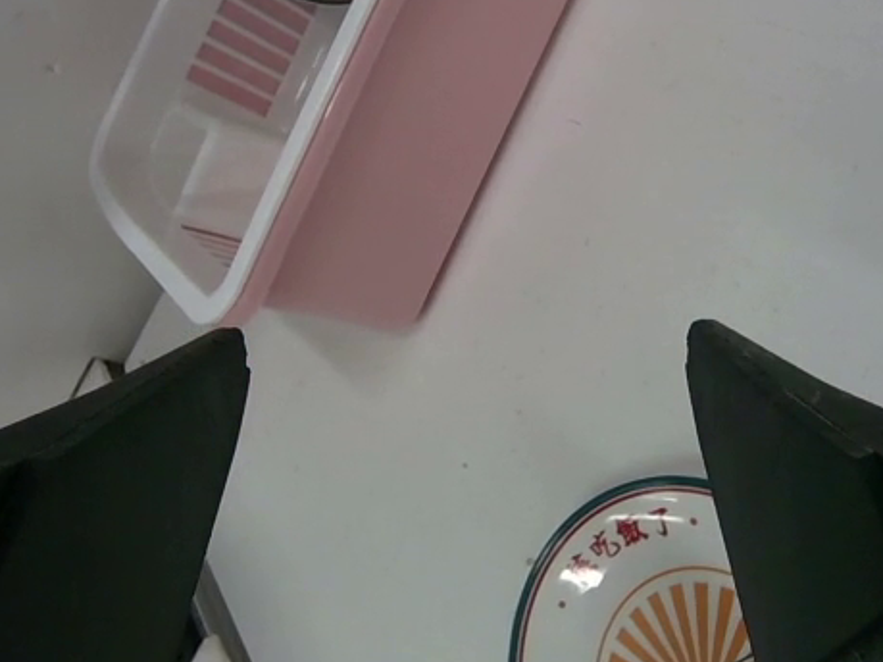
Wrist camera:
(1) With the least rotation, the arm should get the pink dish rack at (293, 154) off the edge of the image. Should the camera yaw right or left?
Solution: Right
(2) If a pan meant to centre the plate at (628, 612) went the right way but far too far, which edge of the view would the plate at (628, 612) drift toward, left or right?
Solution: Left
